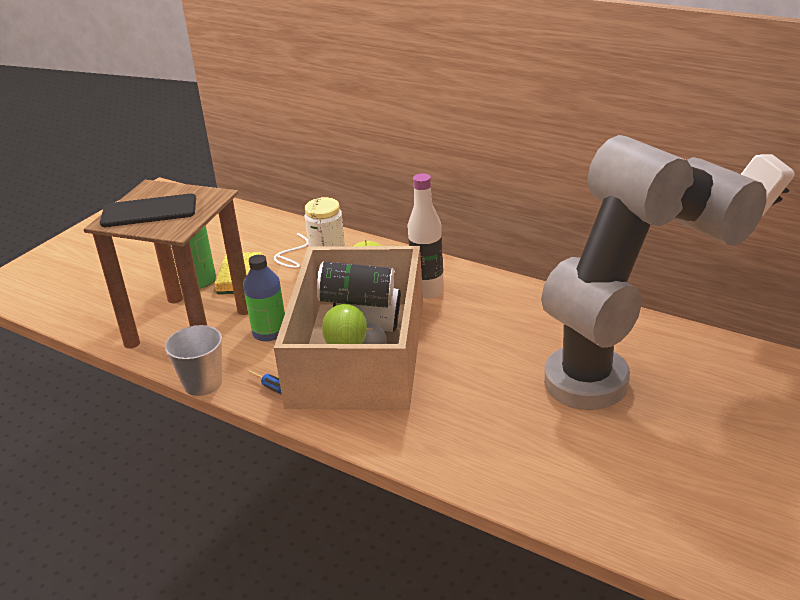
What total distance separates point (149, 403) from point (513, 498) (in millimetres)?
1514

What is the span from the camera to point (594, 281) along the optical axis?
1.355 meters

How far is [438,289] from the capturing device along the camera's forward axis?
171.9cm

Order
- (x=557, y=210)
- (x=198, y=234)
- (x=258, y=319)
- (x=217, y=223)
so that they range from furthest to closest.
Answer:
(x=217, y=223) > (x=557, y=210) > (x=198, y=234) > (x=258, y=319)

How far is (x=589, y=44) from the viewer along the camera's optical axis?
5.459ft

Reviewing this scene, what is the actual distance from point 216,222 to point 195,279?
1.704ft

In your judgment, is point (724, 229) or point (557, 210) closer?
point (724, 229)

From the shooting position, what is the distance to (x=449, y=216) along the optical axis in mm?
2042

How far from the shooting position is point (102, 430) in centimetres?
247.4

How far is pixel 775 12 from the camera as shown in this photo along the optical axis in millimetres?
3490

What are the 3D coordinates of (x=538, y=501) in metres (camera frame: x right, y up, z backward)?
(0.190, -0.276, -1.287)

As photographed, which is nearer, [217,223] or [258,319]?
[258,319]

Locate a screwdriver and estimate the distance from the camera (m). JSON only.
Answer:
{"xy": [269, 381], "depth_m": 1.513}

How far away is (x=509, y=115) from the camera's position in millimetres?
1829

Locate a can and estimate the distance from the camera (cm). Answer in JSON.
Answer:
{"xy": [355, 284], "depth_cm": 151.5}

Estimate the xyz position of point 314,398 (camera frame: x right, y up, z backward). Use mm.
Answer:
(-134, -154, -1468)

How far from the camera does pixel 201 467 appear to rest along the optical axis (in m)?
2.332

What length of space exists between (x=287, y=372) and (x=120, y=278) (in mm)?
358

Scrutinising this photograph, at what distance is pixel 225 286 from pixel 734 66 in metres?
0.975
